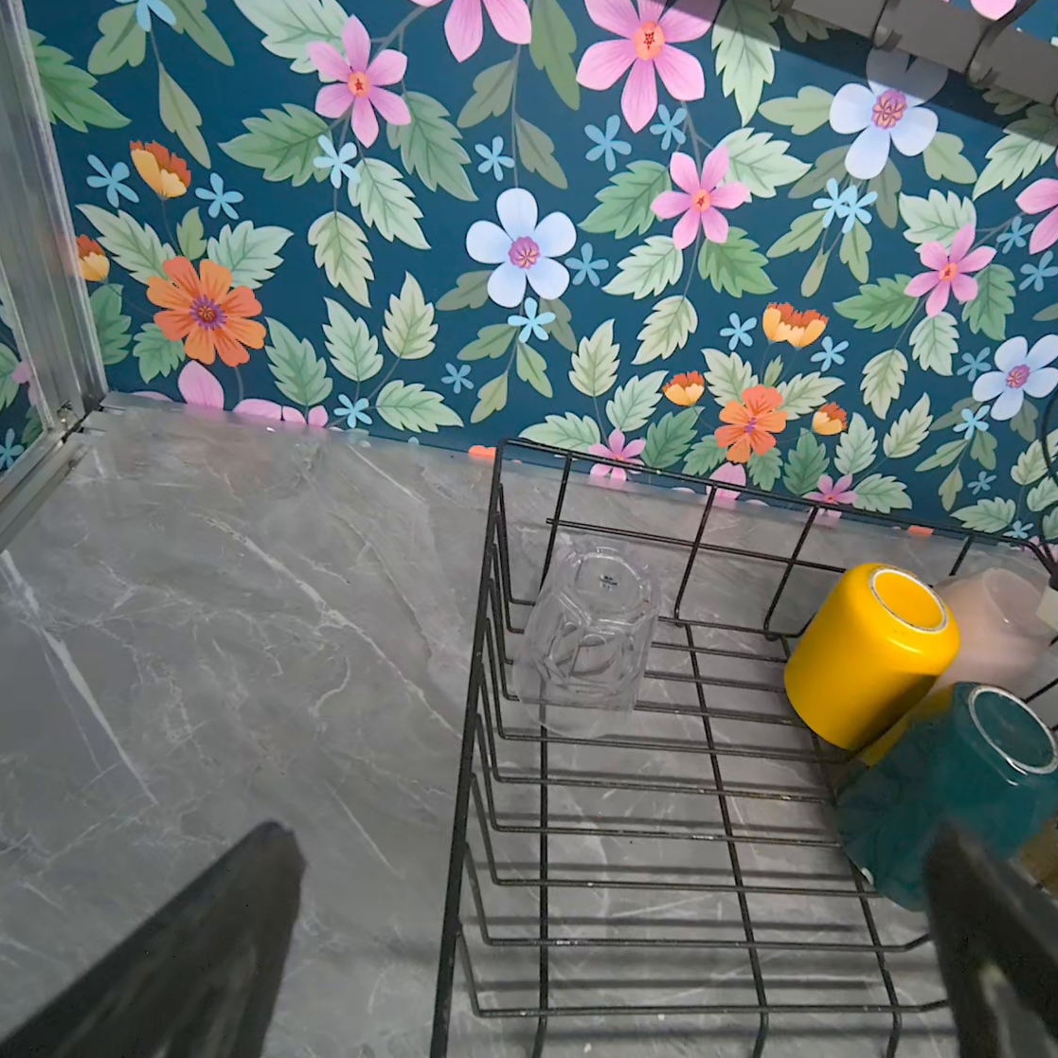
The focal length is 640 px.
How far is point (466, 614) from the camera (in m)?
0.46
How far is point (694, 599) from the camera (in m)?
0.54
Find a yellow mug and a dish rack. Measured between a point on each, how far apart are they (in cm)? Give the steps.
Yellow mug: pixel (874, 649), depth ≈ 38.8 cm
Dish rack: pixel (660, 902), depth ≈ 35.4 cm
Difference across the image ≈ 18.2 cm
Depth difference = 38.8 - 35.4 = 3.4 cm
Straight-line distance = sqrt(difference across the image^2 + depth difference^2) = sqrt(18.2^2 + 3.4^2) = 18.5 cm
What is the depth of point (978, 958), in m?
0.08
